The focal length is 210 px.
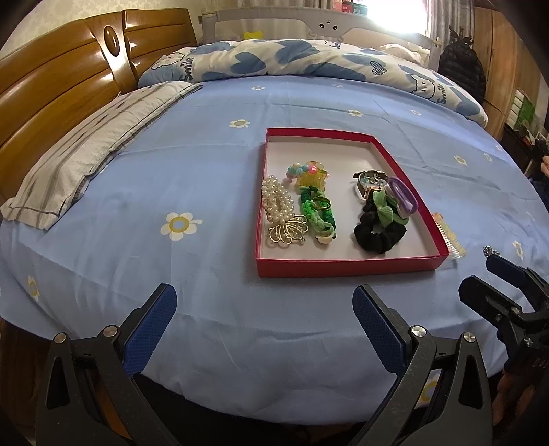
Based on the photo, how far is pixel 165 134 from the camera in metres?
0.43

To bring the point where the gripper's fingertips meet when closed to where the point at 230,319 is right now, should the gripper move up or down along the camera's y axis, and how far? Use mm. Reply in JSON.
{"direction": "down", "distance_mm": 46}

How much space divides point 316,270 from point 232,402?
13.8 centimetres

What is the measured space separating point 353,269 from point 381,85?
95.3 cm

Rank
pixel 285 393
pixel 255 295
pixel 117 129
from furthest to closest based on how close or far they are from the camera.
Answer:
pixel 117 129, pixel 255 295, pixel 285 393

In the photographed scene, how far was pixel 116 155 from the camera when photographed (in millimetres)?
393

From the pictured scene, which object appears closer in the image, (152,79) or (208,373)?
(208,373)

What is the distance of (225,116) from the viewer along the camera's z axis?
471 millimetres

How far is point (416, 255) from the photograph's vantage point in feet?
0.67

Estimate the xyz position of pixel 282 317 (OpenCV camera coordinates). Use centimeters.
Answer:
(1.5, 7.8, 17.1)

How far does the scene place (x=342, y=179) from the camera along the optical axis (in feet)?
0.98

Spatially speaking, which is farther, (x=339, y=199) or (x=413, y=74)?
(x=413, y=74)

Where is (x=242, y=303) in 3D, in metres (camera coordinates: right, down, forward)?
(-0.020, 0.068, 0.181)

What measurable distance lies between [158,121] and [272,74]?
56.5 centimetres

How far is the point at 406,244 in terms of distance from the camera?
215 mm

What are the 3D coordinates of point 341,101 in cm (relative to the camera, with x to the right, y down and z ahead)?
(24.1, -39.5, 55.1)

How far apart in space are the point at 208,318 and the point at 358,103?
0.69 m

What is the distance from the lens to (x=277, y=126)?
0.42 m

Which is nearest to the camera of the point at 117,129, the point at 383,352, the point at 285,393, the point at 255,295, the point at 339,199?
the point at 383,352

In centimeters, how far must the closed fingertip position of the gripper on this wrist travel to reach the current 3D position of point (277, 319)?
6.0

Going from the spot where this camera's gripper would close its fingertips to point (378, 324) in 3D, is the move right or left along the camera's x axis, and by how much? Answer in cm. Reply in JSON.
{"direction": "right", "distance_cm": 5.2}

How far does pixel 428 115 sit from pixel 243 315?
93.3cm

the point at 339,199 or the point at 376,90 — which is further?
the point at 376,90

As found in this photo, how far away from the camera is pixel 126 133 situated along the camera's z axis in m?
0.42

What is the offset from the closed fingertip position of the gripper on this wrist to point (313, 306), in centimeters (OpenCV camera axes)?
(4.3, 3.5, 4.5)

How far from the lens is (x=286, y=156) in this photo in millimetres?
342

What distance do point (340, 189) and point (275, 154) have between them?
128 millimetres
